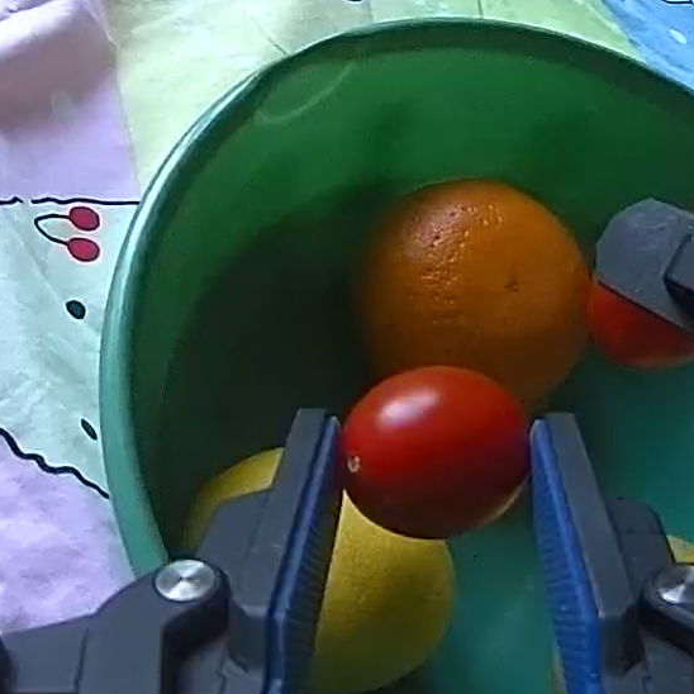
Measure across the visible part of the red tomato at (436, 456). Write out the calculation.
True size ≈ 2.8 cm
Edge pixels: (436, 366), (436, 540)
Size in pixels = 540 - 366 = 174 px
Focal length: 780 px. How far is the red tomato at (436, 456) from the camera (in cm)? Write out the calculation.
Distance from the camera = focal length × true size / size in pixels = 780 × 2.8 / 174 = 12.6 cm
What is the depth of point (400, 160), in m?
0.22
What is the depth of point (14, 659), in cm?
6.7
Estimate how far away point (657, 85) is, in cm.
21.4
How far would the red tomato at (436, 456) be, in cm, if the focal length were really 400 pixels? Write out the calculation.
Distance from the camera = focal length × true size / size in pixels = 400 × 2.8 / 174 = 6.4 cm
